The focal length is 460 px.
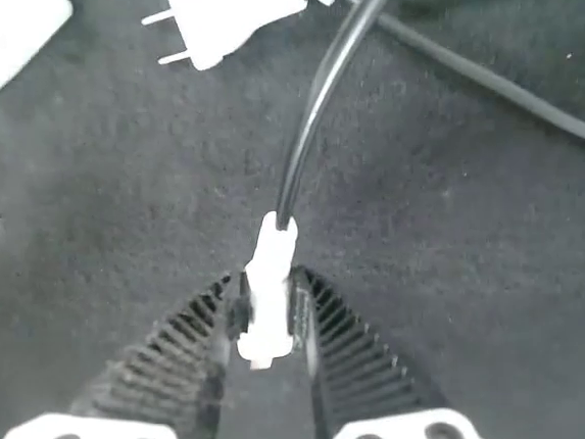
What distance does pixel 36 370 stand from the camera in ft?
0.703

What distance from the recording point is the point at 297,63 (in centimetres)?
15.4

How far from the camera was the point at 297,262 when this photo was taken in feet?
0.598

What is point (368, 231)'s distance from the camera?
0.175 m

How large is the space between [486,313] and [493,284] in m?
0.013

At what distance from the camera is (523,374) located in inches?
7.59

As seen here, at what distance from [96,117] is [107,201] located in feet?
0.105

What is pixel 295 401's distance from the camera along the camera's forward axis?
8.20 inches

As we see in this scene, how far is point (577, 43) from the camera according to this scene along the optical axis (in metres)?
0.145

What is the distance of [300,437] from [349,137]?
14.2 centimetres

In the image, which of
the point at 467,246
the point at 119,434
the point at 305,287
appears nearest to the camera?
the point at 119,434

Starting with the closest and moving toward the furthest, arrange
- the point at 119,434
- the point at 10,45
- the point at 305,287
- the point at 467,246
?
the point at 119,434
the point at 305,287
the point at 10,45
the point at 467,246

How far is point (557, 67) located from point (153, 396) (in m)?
0.150

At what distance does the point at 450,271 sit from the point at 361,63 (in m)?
0.084

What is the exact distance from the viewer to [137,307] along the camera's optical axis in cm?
19.7

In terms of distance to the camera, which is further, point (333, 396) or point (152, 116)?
point (152, 116)

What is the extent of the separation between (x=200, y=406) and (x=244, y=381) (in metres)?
0.126

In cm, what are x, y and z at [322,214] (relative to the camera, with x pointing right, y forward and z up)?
(1.1, 17.4, 0.2)

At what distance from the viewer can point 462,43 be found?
0.148 m

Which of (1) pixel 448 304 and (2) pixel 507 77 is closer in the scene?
(2) pixel 507 77

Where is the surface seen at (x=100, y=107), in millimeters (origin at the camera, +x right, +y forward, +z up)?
(-68, 166, 40)

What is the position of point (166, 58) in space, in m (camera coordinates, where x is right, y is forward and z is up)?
(-0.042, 0.157, 0.054)

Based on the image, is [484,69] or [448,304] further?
[448,304]
